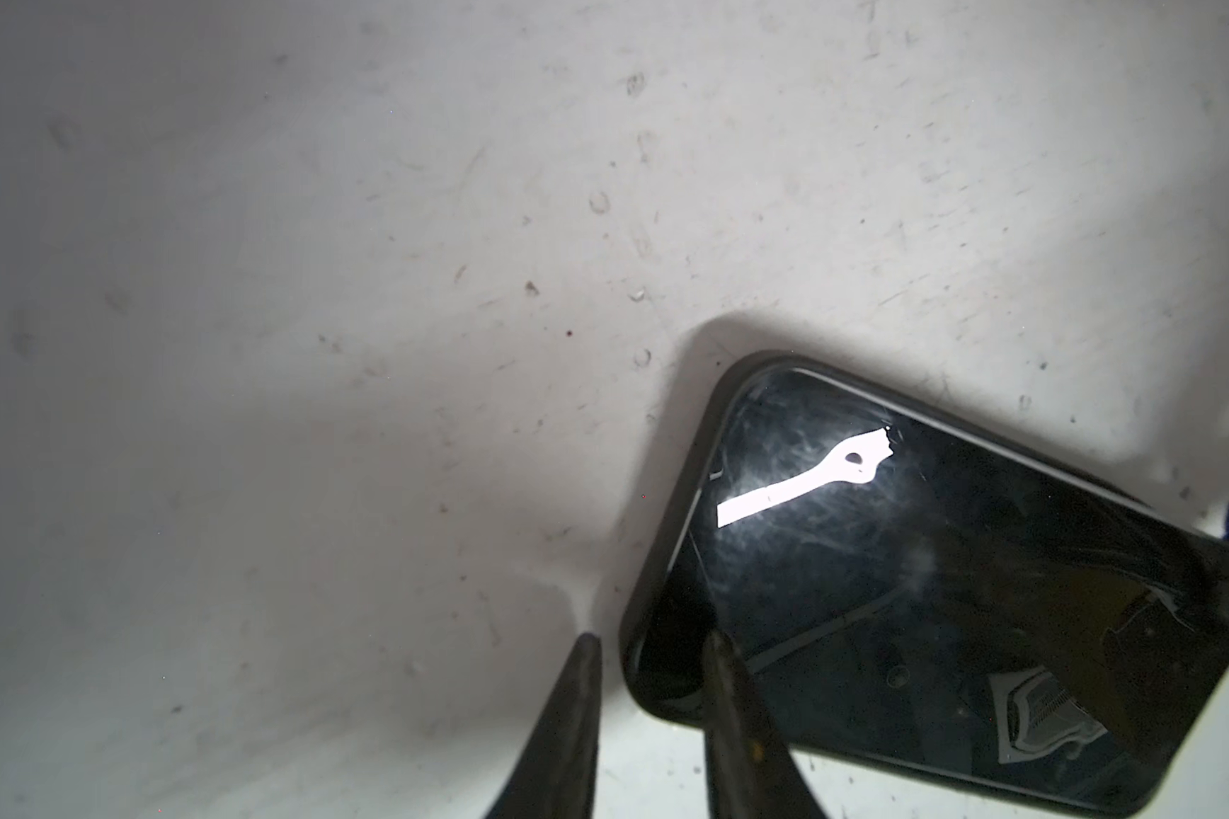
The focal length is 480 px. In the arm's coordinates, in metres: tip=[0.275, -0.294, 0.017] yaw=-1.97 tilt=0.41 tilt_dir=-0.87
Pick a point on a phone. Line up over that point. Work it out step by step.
Phone: pixel (946, 593)
Spot straight below the gripper: (644, 659)
Gap right in the picture ~ 0.068 m
Gap up in the picture ~ 0.007 m
Picture right, in the arm's axes = (cos(yaw), sin(yaw)) = (cos(-1.97), sin(-1.97)) = (-0.389, -0.921)
Picture up, in the arm's axes = (-sin(yaw), cos(yaw)) = (0.921, -0.389)
Move = gap right * picture right + gap up * picture up = 0.068 * (-0.389, -0.921) + 0.007 * (0.921, -0.389) = (-0.020, -0.065) m
Target = tip + move = (0.275, -0.294) + (-0.020, -0.065) = (0.255, -0.359) m
Length of the move = sqrt((-0.020)**2 + (-0.065)**2) = 0.068 m
Lined up to begin with (within 0.02 m)? 0.068 >= 0.02, so no
